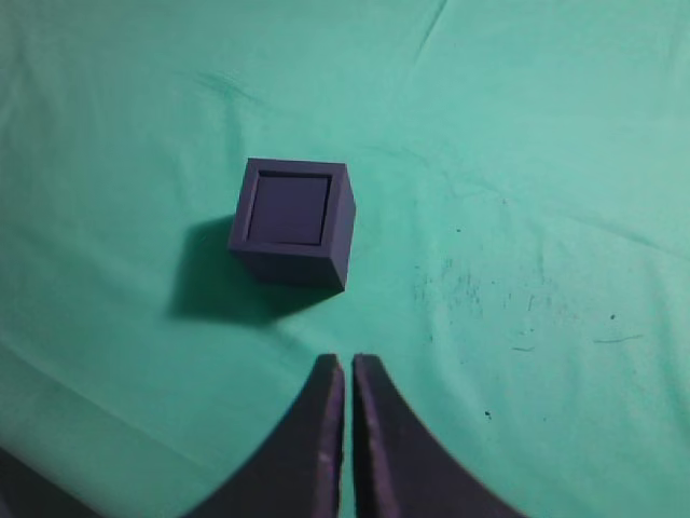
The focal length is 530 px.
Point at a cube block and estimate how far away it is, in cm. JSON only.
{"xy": [289, 208], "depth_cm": 40.4}
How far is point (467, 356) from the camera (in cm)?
42.2
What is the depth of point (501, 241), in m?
0.46
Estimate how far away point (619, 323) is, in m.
0.42
